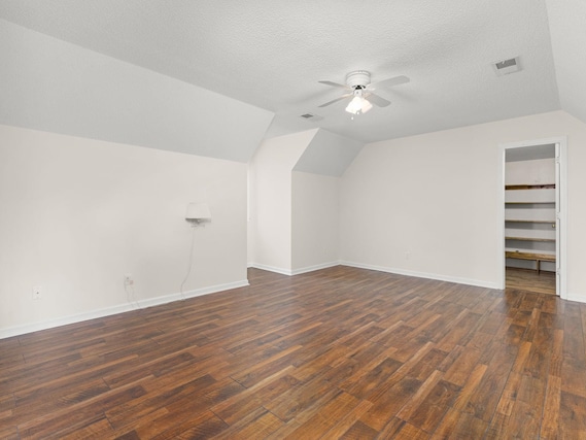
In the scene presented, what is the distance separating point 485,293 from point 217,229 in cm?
421

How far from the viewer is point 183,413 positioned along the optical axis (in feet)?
5.92

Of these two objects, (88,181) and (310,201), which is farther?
(310,201)

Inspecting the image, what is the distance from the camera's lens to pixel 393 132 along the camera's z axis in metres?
5.47

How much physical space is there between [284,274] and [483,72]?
436cm

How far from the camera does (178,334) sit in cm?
297

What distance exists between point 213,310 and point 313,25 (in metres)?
3.20

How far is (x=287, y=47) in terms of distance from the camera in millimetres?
2597

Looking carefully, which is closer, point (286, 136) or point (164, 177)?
point (164, 177)

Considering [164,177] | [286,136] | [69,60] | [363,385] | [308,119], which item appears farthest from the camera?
[286,136]

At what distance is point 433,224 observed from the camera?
5.51m

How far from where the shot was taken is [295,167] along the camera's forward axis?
227 inches

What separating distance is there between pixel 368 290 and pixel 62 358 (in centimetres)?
385

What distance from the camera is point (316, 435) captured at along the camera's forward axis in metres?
1.64

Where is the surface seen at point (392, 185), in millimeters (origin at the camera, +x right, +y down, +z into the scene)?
(2019, -689, 6030)

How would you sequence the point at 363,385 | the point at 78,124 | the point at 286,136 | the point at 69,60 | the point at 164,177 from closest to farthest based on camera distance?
1. the point at 363,385
2. the point at 69,60
3. the point at 78,124
4. the point at 164,177
5. the point at 286,136

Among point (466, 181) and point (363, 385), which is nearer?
point (363, 385)

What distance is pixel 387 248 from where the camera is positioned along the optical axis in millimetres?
6126

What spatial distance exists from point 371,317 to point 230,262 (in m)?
2.38

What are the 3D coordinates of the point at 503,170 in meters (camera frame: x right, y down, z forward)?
(3.33, -0.78, 4.75)

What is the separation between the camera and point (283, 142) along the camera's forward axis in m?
5.88

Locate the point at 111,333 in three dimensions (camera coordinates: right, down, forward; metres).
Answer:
(-1.84, 1.15, 2.97)

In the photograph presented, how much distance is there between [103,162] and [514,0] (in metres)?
4.07
